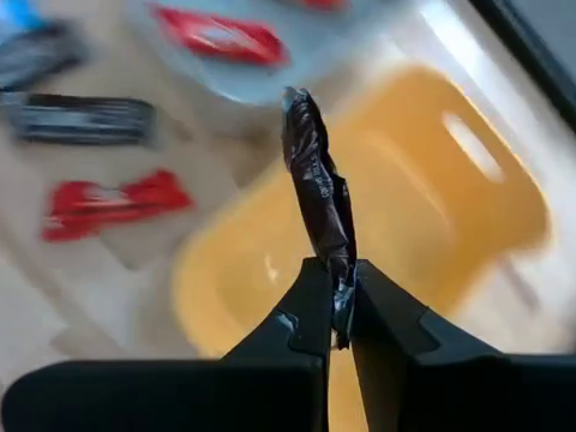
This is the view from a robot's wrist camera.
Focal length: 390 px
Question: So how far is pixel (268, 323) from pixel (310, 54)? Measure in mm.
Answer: Best guess: 264 millimeters.

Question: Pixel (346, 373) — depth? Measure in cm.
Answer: Estimated at 25.8 centimeters.

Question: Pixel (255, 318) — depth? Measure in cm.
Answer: The camera is 25.8 centimeters from pixel (255, 318).

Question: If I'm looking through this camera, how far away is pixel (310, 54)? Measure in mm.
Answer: Close to 293 millimeters.

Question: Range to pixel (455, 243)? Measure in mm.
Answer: Roughly 289 millimeters.

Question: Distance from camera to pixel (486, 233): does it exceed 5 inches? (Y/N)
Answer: Y.

